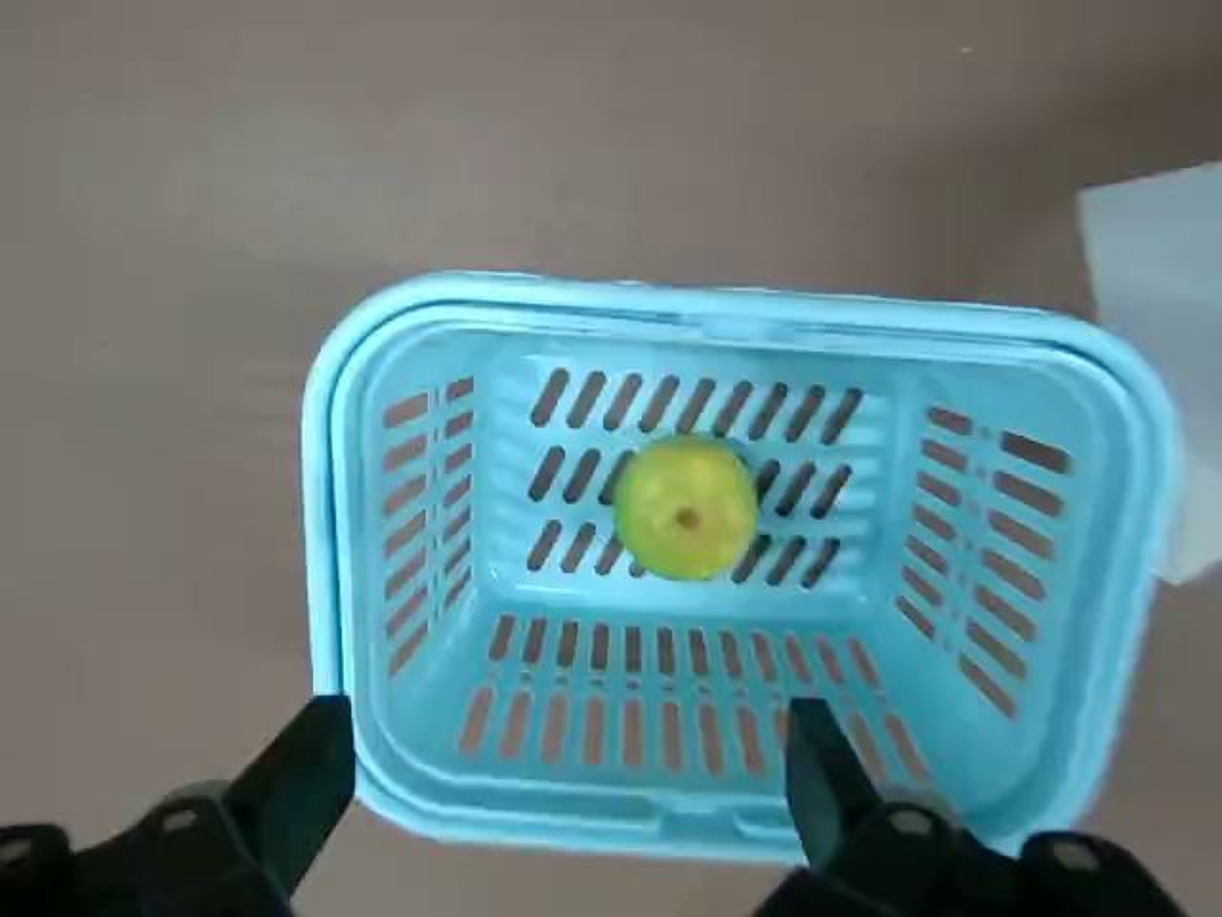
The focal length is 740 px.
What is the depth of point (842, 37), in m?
0.40
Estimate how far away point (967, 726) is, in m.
0.35
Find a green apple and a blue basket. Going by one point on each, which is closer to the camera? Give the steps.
Green apple: at (688, 507), depth ≈ 39.1 cm
Blue basket: at (743, 300), depth ≈ 26.3 cm
Depths: 26.3 < 39.1
Closer: blue basket
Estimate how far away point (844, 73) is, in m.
0.40
